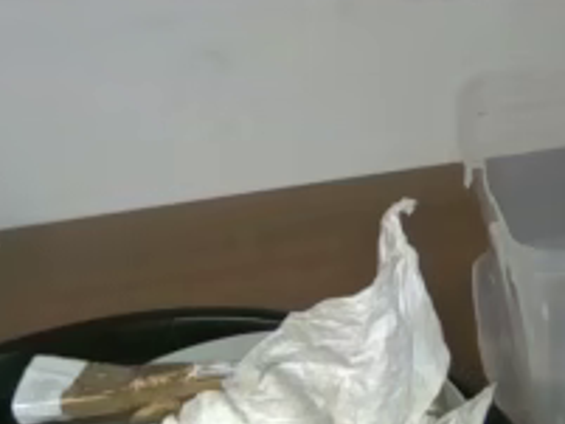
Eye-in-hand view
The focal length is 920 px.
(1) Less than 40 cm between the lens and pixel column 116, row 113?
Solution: No.
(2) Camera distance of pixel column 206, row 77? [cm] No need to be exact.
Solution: 61 cm.
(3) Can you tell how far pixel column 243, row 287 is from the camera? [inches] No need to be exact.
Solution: 20 in.
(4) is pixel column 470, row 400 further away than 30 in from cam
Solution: No.
